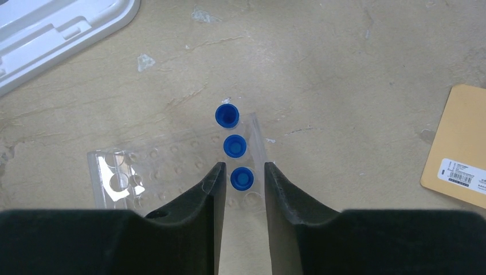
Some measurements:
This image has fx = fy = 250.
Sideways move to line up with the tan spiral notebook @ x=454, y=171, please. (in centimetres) 18.4 cm right
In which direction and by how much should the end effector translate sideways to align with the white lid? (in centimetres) 17.5 cm left
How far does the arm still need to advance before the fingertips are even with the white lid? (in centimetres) 13.4 cm
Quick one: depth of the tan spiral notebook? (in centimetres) 21.7 cm
